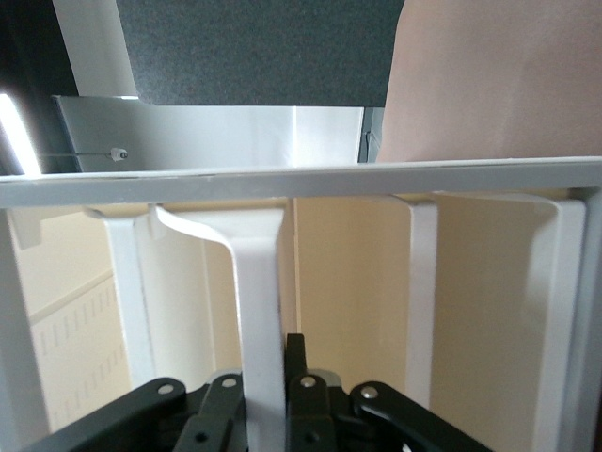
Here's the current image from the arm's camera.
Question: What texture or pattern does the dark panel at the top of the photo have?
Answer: It has a fine, speckled grey texture.

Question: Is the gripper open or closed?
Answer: It is partly open, with an upright white strip between its fingers.

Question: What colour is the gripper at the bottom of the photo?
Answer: Black

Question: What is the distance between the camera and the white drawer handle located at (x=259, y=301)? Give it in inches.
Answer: 4

